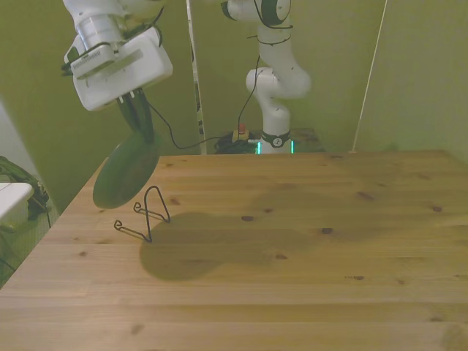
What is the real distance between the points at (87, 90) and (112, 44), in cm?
10.6
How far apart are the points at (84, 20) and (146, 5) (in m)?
0.110
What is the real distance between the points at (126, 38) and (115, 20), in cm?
3.2
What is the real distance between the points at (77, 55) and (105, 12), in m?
0.092
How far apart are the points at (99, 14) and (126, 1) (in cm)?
6.3
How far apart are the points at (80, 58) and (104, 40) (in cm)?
6.5
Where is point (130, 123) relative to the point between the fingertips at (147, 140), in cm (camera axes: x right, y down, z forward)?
-2.8, -3.2, -1.3
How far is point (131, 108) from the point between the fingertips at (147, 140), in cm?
6.6
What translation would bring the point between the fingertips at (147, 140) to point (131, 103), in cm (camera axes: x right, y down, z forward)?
-2.2, -6.6, -2.6
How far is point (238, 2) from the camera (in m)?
0.788
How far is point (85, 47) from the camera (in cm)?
49.0
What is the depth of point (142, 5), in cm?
51.0
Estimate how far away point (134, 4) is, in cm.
51.0
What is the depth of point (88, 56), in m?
0.510
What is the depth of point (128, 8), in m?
0.523
